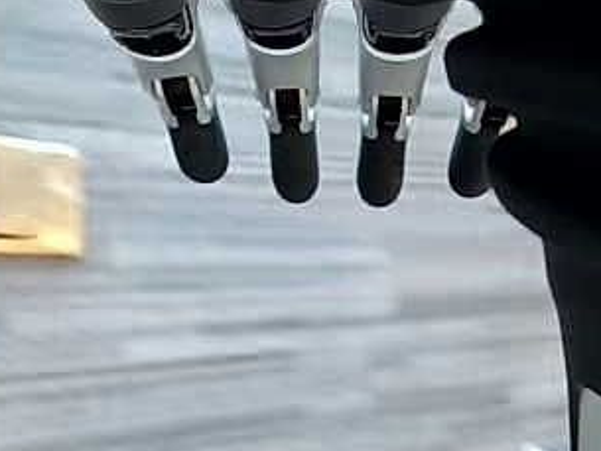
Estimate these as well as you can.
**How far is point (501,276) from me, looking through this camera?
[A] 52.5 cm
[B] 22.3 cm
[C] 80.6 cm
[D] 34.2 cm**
[C] 80.6 cm

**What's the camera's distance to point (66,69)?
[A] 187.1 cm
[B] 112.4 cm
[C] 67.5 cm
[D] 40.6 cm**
[C] 67.5 cm

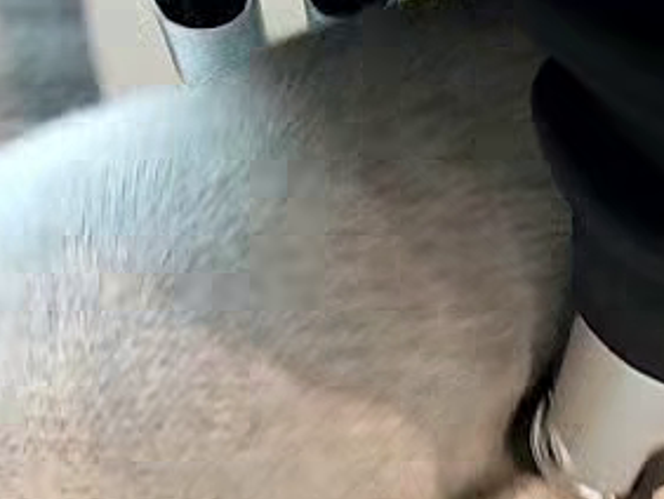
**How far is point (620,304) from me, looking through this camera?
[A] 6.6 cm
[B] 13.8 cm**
[A] 6.6 cm

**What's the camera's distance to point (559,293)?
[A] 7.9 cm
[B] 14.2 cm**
[A] 7.9 cm

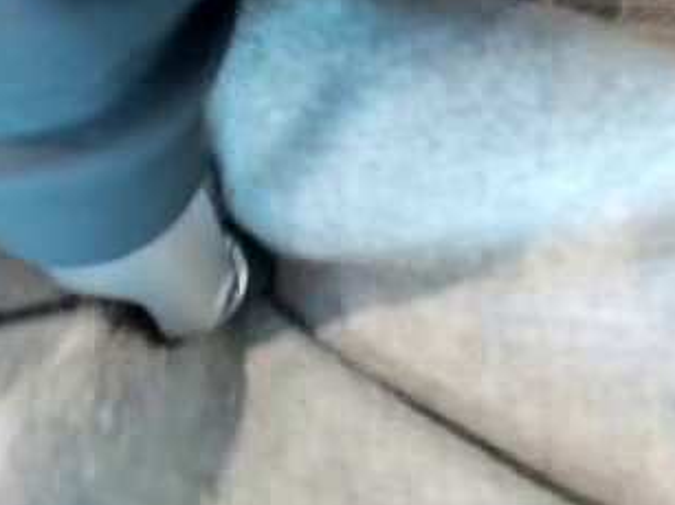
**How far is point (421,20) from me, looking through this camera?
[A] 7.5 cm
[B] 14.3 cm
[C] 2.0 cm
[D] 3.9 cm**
[A] 7.5 cm

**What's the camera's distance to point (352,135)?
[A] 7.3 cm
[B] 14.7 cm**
[A] 7.3 cm

